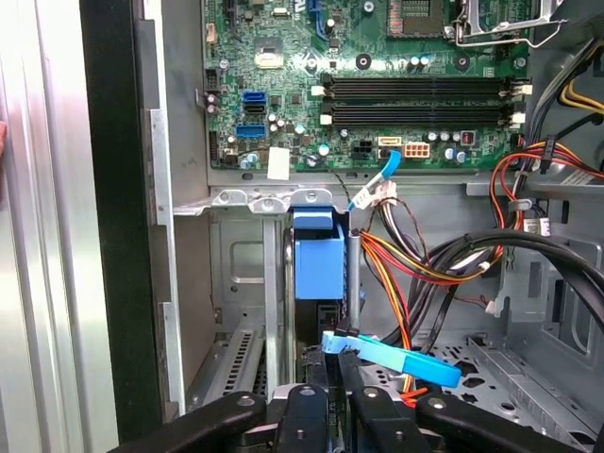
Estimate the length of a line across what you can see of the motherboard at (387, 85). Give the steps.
Real span ≈ 23.9 cm
Edges: (205, 85), (528, 85)
Apparent span = 528 − 205 = 323 px
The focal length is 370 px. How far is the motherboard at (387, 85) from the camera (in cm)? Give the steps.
Distance from the camera = focal length × real span / apparent span = 370 × 23.9 / 323 = 27.4 cm
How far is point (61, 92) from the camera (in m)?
0.306
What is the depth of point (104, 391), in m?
0.344
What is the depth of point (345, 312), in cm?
17.3
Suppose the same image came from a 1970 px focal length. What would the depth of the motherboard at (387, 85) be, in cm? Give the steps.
Distance from the camera = focal length × real span / apparent span = 1970 × 23.9 / 323 = 145.8 cm
